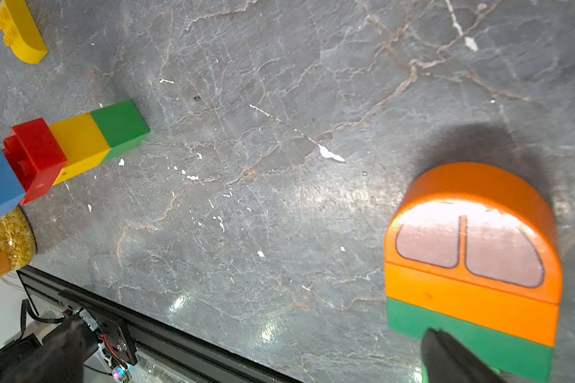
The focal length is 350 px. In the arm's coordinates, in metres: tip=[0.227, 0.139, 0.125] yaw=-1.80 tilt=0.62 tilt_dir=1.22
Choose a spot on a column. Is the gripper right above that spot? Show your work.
Column: at (67, 154)
Going straight down, the gripper lands at: (389, 178)
Offset right in the picture ≈ -0.189 m
Offset up in the picture ≈ -0.008 m (as if seen from straight overhead; perspective puts the point's pixel above the landing spot)
Picture right, in the arm's axes = (cos(yaw), sin(yaw)) = (cos(-1.80), sin(-1.80)) = (-0.227, -0.974)
Picture up, in the arm's axes = (-sin(yaw), cos(yaw)) = (0.974, -0.227)
Move = offset right · picture right + offset up · picture up = -0.189 · (-0.227, -0.974) + (-0.008) · (0.974, -0.227) = (0.035, 0.186) m
Goal = tip + move = (0.227, 0.139) + (0.035, 0.186) = (0.262, 0.325) m
Length of the move = √(0.035² + 0.186²) = 0.189 m
Lined up (within 0.02 m)? 0.189 ≥ 0.02, so no
